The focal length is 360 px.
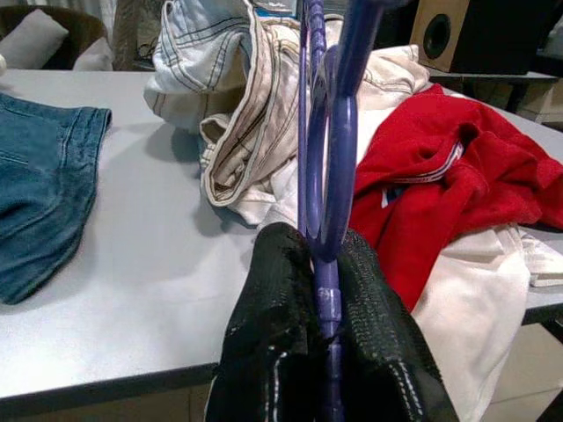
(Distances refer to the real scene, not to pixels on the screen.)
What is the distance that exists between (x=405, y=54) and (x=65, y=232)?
1.498 ft

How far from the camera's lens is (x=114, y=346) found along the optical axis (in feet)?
0.61

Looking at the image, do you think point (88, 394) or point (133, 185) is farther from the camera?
point (133, 185)

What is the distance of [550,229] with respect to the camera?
0.30 metres

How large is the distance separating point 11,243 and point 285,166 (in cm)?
18.9

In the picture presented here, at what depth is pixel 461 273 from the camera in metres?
0.21

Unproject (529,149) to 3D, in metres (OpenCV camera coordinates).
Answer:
(0.221, -0.053, 0.314)

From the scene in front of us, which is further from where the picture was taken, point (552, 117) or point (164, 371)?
point (552, 117)

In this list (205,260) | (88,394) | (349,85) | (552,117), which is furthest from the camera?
(552,117)

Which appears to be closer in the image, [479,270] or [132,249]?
[479,270]

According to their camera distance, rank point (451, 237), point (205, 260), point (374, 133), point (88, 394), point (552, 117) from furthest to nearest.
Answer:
point (552, 117) → point (374, 133) → point (205, 260) → point (451, 237) → point (88, 394)

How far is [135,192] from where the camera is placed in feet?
1.04

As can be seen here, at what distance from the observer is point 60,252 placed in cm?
22.4

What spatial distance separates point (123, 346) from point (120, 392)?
21mm

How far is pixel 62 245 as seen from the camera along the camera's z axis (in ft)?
0.73

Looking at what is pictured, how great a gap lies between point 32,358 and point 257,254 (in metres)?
0.17

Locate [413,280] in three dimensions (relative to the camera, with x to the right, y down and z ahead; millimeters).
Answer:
(65, 35, 175)

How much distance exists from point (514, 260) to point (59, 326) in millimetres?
276

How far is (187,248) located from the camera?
25.5cm

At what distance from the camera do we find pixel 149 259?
0.24 m

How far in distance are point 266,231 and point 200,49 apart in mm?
245

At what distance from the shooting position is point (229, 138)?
22.8 centimetres

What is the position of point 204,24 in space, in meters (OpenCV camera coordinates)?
(-0.060, -0.144, 0.274)
